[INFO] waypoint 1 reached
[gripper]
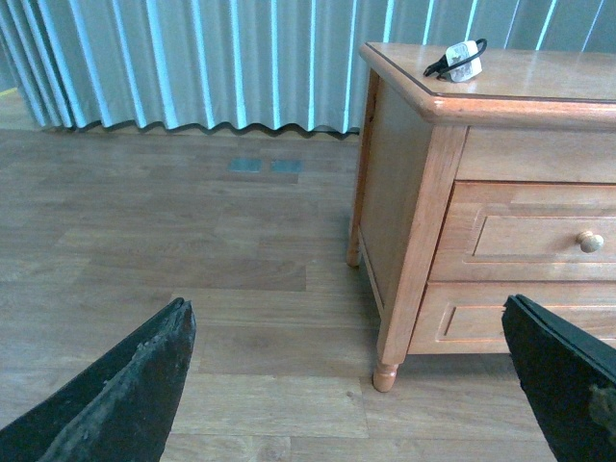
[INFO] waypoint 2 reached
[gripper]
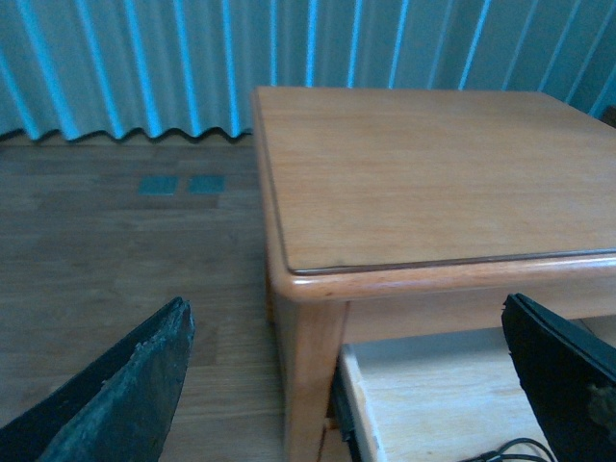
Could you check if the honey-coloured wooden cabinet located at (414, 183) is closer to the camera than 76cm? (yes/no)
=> Yes.
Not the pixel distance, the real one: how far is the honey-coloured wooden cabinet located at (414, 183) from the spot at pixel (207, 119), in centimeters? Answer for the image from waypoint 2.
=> 145.6
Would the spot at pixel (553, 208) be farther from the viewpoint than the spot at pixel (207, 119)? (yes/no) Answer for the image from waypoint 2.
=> No.
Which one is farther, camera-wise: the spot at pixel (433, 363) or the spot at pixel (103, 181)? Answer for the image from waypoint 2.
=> spot at pixel (103, 181)
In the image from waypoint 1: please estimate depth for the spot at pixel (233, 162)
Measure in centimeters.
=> 157.4
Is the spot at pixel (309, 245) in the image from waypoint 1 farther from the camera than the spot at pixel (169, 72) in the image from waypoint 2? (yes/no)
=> No.
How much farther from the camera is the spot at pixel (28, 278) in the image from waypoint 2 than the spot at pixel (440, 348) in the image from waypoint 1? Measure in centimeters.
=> 34.9
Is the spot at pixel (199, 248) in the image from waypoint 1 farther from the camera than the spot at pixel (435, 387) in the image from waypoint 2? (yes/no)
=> Yes.
